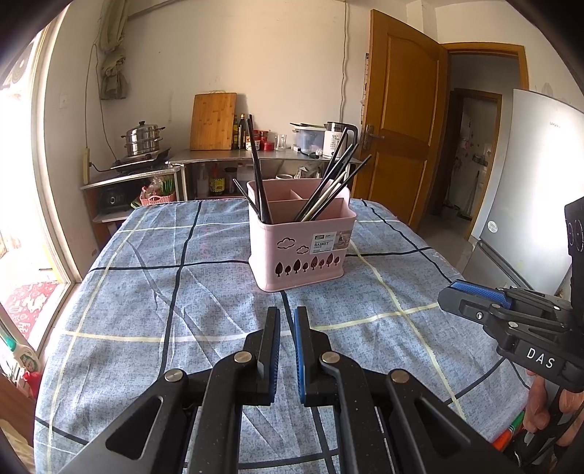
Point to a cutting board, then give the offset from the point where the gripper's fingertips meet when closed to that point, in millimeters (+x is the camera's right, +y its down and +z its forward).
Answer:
(212, 120), offset (-545, -986, 1183)

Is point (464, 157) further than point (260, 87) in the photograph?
Yes

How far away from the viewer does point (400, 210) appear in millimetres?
1713

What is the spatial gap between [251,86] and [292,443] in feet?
5.967

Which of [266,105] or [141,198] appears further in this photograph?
[266,105]

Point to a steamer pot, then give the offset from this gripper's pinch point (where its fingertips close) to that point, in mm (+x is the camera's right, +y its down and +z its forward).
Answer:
(141,139), offset (-925, -760, 903)

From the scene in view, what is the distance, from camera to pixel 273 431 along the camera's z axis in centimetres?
16.6

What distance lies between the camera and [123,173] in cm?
102.1

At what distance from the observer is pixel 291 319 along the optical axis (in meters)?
0.289

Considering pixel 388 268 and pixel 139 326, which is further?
pixel 388 268

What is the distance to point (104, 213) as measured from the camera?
3.730ft

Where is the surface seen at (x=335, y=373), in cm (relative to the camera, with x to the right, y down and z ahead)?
(1.7, 4.3, 7.2)

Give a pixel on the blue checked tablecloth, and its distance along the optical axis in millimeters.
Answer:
[153, 292], 299 millimeters

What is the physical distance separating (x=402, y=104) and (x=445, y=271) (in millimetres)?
1447

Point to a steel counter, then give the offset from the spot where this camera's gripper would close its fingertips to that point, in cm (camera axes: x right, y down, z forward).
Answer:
(219, 155), offset (-42.8, -64.2, 109.8)

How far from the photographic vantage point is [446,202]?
278.1 cm

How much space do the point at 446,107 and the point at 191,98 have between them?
6.607 feet

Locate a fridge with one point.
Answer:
[533,190]

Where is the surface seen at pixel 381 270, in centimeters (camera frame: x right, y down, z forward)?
(16.7, 2.8, 38.5)

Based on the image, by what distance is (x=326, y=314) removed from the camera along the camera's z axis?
30.2 centimetres

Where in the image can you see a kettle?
(338, 139)

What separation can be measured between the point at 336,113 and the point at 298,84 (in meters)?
0.388

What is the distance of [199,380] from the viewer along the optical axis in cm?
6.9
